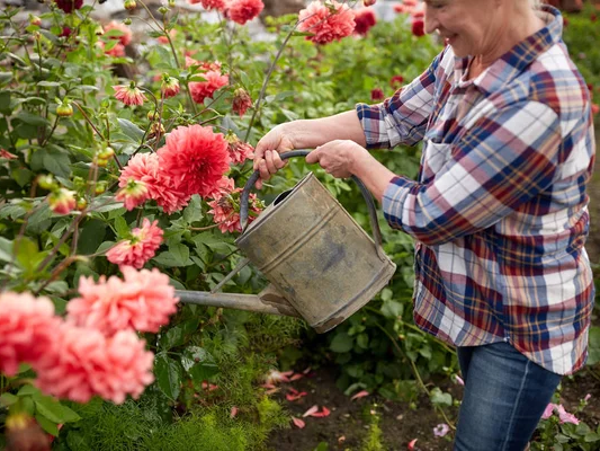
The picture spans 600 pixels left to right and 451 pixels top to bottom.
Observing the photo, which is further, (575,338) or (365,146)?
(365,146)

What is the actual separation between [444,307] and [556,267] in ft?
0.91

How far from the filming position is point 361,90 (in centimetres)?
321

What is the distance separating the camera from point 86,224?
169 cm

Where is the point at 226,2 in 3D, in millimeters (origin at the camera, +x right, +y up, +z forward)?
(-239, 727, 2122)

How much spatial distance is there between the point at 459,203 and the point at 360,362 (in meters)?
1.60

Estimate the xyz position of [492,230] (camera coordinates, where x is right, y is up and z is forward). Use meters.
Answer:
(0.38, -0.01, 1.30)

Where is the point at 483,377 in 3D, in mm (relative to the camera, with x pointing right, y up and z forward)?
(398, -328, 1407)

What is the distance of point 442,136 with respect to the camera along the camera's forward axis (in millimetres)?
1328

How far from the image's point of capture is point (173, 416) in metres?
1.91

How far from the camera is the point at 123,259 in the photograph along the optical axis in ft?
3.77

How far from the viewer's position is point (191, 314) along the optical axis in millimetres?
1852

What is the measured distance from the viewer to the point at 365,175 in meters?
1.36

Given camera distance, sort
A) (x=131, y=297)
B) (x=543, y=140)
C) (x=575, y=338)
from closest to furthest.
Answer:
(x=131, y=297), (x=543, y=140), (x=575, y=338)

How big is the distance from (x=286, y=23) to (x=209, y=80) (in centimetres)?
127

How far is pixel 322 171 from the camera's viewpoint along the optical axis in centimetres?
231

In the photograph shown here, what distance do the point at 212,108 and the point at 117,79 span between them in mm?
783

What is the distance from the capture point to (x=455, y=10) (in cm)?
118

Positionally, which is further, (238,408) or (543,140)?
(238,408)

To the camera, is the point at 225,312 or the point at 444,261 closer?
the point at 444,261

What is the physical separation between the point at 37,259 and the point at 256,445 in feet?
4.22

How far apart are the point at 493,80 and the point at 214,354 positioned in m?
1.12

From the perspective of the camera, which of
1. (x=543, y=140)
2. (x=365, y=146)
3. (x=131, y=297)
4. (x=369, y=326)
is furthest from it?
(x=369, y=326)
